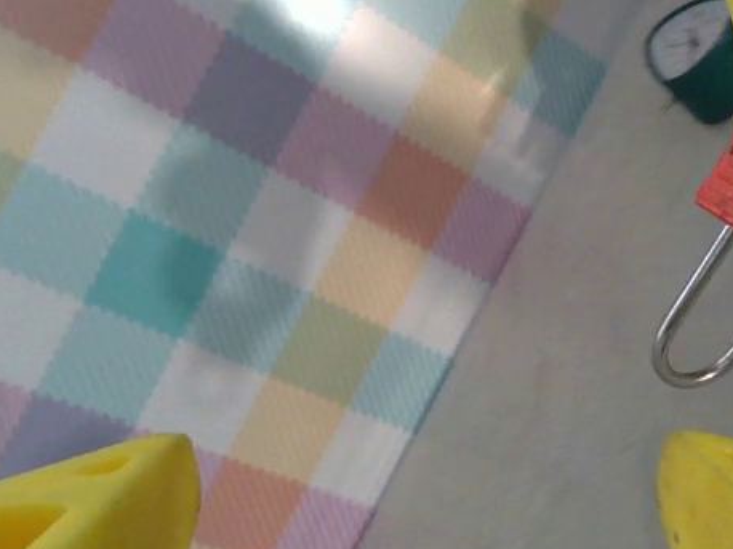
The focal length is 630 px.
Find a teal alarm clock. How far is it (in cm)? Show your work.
Location: (692, 52)
Edge pixels: (679, 8), (712, 124)
Span in pixels = √((712 - 679)² + (124 - 8)²) = 121 px
Real span ≈ 9.7 cm
Distance from the camera = focal length · real span / span in pixels = 630 · 9.7 / 121 = 50.5 cm
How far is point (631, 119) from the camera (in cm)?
57.9
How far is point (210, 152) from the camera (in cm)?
55.5
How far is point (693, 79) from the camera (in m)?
0.448
